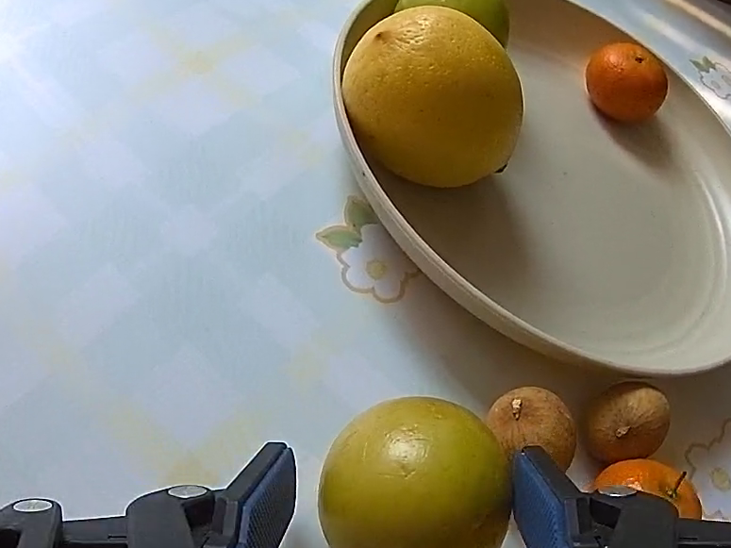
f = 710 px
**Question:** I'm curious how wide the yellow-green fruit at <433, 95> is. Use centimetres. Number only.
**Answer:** 5.5

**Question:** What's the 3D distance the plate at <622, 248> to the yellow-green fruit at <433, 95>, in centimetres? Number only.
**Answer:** 10.6

